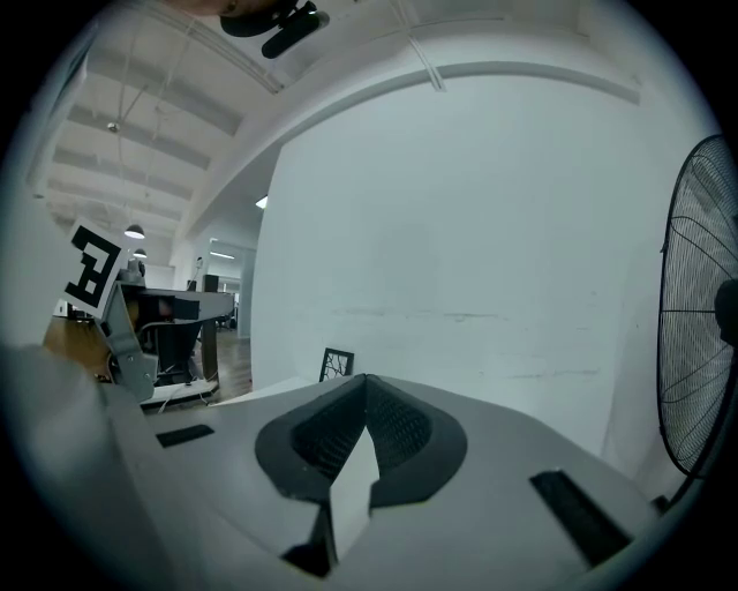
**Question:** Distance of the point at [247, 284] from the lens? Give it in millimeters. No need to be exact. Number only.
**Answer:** 3596

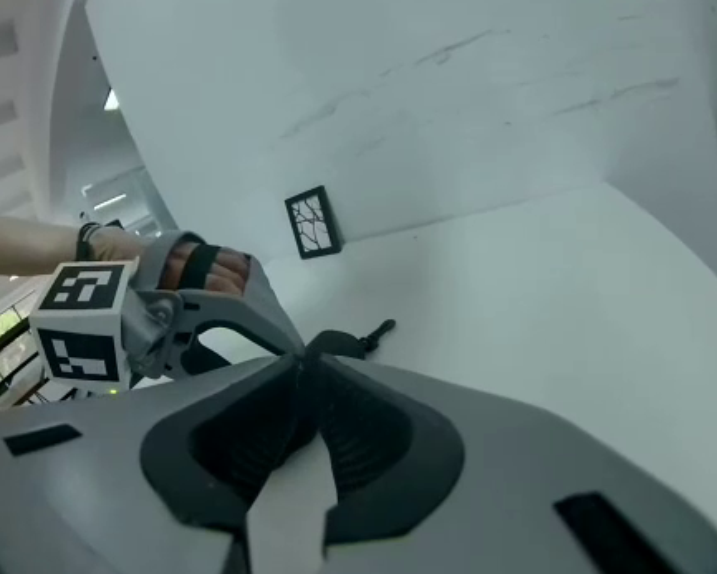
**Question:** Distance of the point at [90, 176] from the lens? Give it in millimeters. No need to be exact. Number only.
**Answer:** 2156

